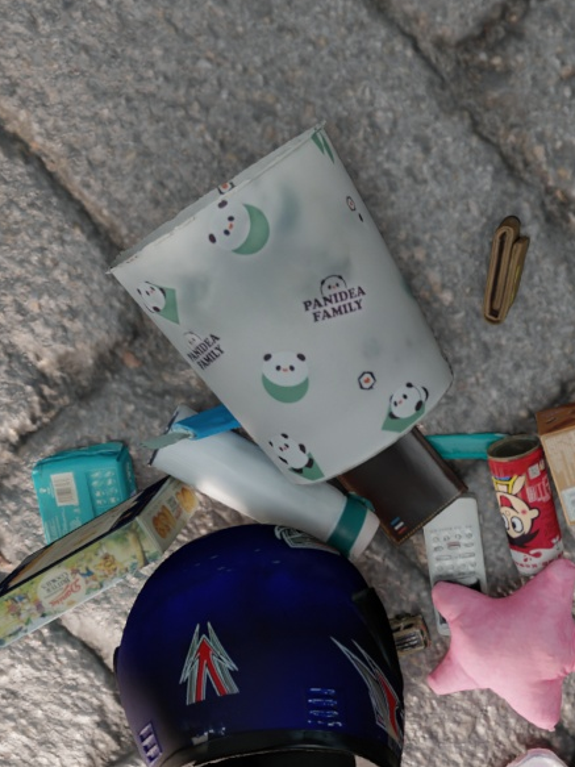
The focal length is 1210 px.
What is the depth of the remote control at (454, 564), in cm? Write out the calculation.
Opposite edges: (433, 518), (449, 634)
Real span across the view ≈ 11.9 cm
Span in the image = sqrt((449 - 433)^2 + (634 - 518)^2) = 117 px
Distance = focal length * real span / span in the image = 1210 * 11.9 / 117 = 123.1 cm
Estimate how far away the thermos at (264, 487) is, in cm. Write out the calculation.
Opposite edges: (176, 442), (372, 540)
Real span across the view ≈ 21.1 cm
Span in the image = sqrt((372 - 176)^2 + (540 - 442)^2) = 219 px
Distance = focal length * real span / span in the image = 1210 * 21.1 / 219 = 116.6 cm
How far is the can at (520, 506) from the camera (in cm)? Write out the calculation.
Opposite edges: (507, 435), (540, 570)
Real span across the view ≈ 13.6 cm
Span in the image = sqrt((540 - 507)^2 + (570 - 435)^2) = 139 px
Distance = focal length * real span / span in the image = 1210 * 13.6 / 139 = 118.4 cm
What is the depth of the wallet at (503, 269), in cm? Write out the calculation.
Opposite edges: (517, 216), (491, 323)
Real span across the view ≈ 10.0 cm
Span in the image = sqrt((517 - 491)^2 + (323 - 216)^2) = 110 px
Distance = focal length * real span / span in the image = 1210 * 10.0 / 110 = 110.0 cm
